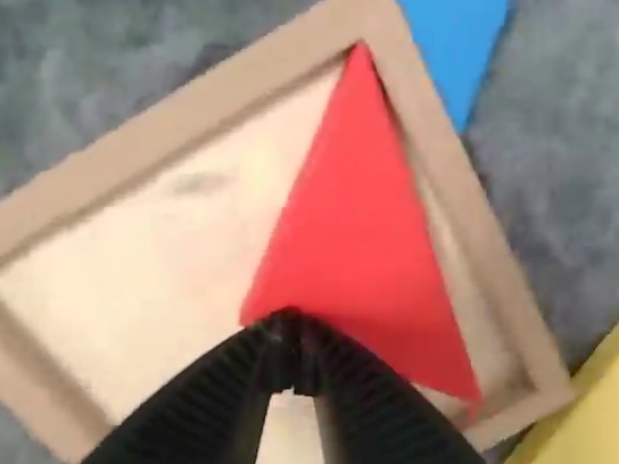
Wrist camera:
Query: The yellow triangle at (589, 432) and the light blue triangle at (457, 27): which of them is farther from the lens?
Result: the yellow triangle
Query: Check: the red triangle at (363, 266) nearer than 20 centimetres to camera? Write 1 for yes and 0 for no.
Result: 1
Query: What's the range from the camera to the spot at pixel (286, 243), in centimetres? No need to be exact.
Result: 12 centimetres
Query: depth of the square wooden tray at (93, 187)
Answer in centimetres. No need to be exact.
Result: 11 centimetres
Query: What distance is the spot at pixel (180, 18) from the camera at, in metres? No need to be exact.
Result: 0.11 metres
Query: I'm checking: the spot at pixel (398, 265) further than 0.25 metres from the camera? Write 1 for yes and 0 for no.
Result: 0
